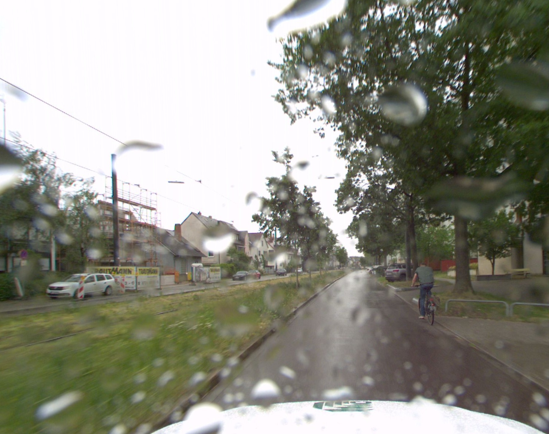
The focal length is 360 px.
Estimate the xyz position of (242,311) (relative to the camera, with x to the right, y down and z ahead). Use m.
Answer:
(-0.76, 2.34, 9.00)

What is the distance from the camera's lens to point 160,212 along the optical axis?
48.5m

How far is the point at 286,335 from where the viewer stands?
779 cm

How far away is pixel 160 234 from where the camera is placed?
2194 inches

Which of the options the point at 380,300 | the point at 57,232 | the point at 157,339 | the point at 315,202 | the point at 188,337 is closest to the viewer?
the point at 157,339

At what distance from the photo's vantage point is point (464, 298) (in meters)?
11.2

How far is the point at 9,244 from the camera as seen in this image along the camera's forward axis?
24480 mm

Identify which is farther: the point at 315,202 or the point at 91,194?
the point at 91,194

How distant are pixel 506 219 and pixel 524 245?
4556 millimetres

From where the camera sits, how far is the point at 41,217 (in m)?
25.7

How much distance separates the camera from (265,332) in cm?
761

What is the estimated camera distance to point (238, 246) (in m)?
76.1

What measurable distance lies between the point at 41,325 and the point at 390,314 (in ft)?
34.2

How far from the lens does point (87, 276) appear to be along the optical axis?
2515 centimetres

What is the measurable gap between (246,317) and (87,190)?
2743cm

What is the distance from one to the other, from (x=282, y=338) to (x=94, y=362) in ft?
11.7

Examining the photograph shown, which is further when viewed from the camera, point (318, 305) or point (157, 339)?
point (318, 305)

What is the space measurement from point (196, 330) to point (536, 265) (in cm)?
2979

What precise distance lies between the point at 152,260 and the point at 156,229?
180 inches

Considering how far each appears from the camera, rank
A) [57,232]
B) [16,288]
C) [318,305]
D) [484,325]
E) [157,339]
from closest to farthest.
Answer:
1. [157,339]
2. [484,325]
3. [318,305]
4. [16,288]
5. [57,232]

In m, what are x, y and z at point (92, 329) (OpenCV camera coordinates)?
(-4.67, 2.96, 10.12)

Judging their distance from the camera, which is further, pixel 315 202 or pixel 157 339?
pixel 315 202

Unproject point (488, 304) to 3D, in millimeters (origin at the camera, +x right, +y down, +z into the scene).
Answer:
(6725, 2664, 10091)
